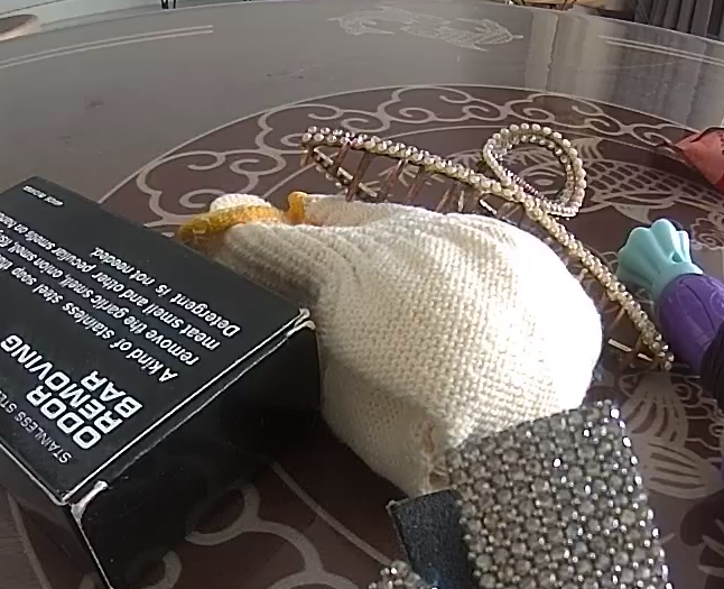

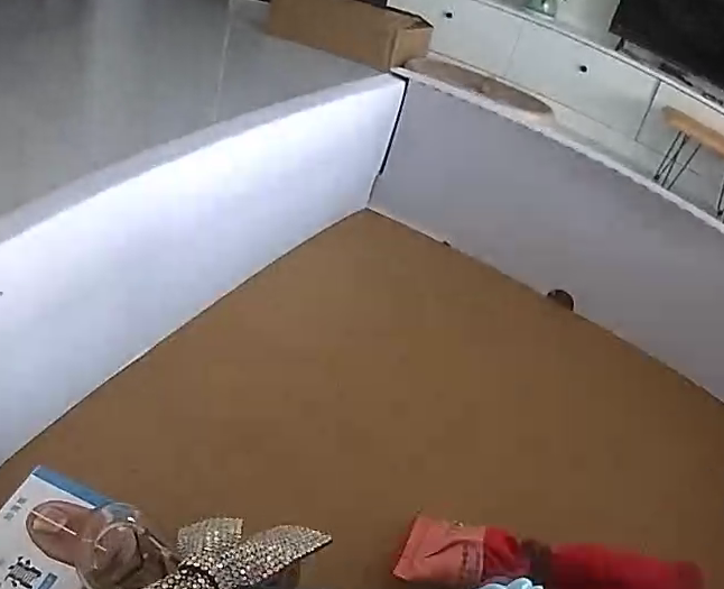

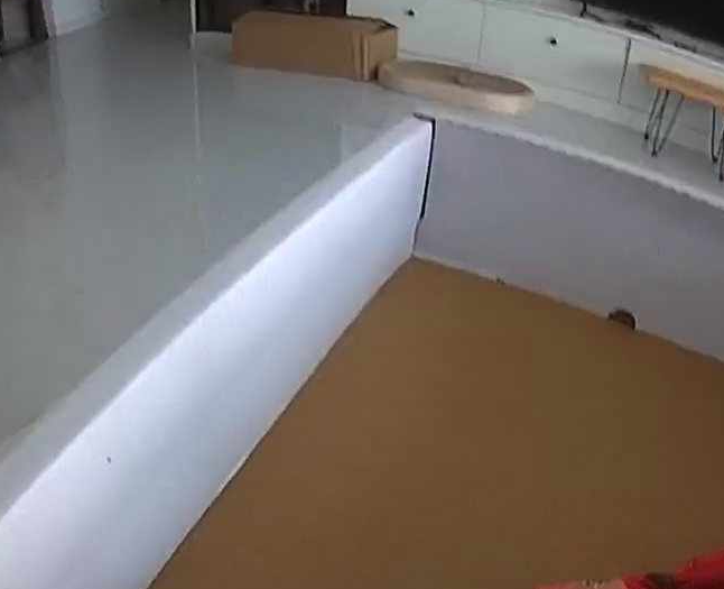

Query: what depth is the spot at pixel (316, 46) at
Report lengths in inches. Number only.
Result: 116.0
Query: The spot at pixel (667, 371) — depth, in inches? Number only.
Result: 15.8
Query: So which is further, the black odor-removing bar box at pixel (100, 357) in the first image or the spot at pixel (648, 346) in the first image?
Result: spot at pixel (648, 346) in the first image
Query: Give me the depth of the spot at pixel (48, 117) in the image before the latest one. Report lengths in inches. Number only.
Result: 84.5
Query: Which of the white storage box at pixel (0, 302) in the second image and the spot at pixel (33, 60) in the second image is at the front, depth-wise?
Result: white storage box at pixel (0, 302) in the second image
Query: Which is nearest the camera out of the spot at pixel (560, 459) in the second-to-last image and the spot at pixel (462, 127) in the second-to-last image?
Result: spot at pixel (560, 459) in the second-to-last image
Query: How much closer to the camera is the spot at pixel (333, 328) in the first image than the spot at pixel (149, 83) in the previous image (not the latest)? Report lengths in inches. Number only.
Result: 92.1
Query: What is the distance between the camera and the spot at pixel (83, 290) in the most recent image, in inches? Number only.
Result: 65.4
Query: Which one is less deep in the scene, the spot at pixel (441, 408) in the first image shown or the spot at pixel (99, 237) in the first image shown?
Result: spot at pixel (441, 408) in the first image shown
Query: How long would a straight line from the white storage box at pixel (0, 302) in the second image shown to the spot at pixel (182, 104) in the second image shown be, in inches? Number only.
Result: 90.2
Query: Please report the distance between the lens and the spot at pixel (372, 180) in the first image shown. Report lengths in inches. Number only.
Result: 9.8
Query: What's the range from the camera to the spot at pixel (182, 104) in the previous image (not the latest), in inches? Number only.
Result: 92.4
